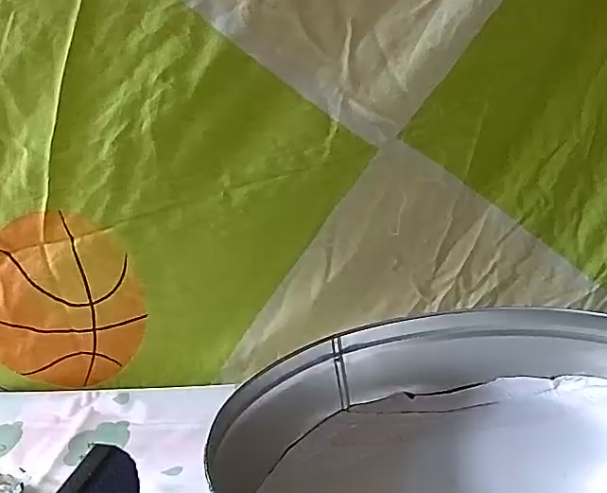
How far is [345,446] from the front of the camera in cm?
32.8

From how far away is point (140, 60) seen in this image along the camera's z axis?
355 millimetres

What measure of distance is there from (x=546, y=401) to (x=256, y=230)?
0.736ft

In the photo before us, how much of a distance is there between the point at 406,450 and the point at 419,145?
199mm

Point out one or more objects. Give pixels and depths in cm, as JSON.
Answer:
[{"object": "crumpled green-and-cream sheet", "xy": [277, 57], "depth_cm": 35.7}]

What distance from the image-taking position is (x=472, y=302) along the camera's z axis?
42.1 centimetres

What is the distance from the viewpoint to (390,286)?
0.421 metres

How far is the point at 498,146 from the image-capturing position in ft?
1.279

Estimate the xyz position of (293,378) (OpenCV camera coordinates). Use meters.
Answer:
(-0.006, 0.075, 0.328)

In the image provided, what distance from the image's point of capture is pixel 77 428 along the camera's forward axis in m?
0.396

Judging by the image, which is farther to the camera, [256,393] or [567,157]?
[567,157]

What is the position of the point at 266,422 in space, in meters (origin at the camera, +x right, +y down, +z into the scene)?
(-0.022, 0.095, 0.306)

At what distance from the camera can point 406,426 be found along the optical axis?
342mm

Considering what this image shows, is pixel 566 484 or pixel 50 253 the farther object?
pixel 50 253

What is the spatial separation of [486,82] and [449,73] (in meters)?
0.028

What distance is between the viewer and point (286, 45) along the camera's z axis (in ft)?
1.166

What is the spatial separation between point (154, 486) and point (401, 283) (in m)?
0.224

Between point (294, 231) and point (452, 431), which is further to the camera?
point (294, 231)
